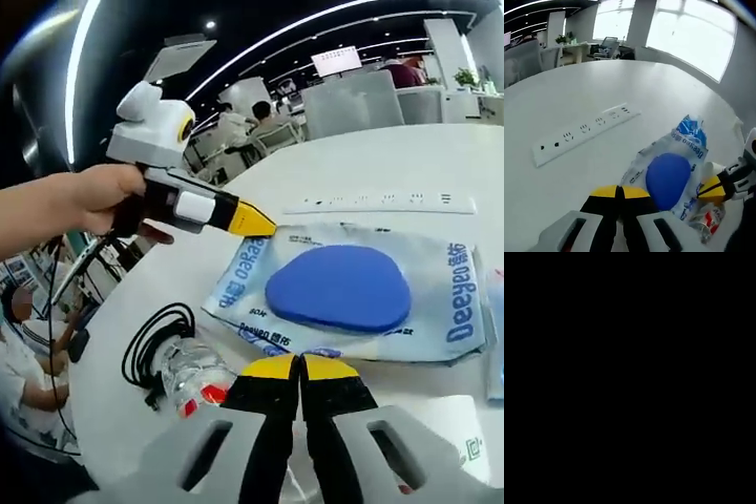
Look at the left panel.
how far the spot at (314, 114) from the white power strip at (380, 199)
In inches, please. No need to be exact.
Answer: Close to 34 in.
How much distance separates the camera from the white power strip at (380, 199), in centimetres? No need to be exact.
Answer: Somewhere near 29 cm.
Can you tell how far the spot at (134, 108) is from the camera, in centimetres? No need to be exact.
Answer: Roughly 15 cm.
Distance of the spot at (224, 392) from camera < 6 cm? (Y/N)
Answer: N
